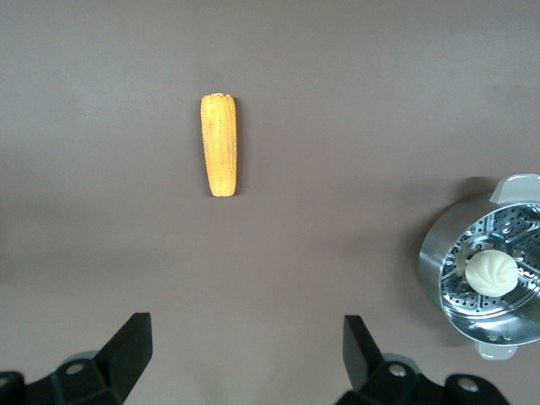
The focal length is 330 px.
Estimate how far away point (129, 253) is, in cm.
56.7
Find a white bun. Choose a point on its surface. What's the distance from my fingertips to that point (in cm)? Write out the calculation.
Where the fingertips would meet: at (250, 322), depth ~ 16.4 cm
White bun: at (493, 272), depth ~ 53.1 cm
Forward = object depth - fingertip depth = 53.1 - 16.4 = 36.7 cm
Right of the fingertips ~ 37.4 cm
Down from the fingertips ~ 5.4 cm
Straight-line distance = sqrt(forward**2 + right**2 + down**2) = sqrt(36.7**2 + 37.4**2 + 5.4**2) = 52.7 cm
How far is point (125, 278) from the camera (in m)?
0.578
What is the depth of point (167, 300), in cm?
58.8
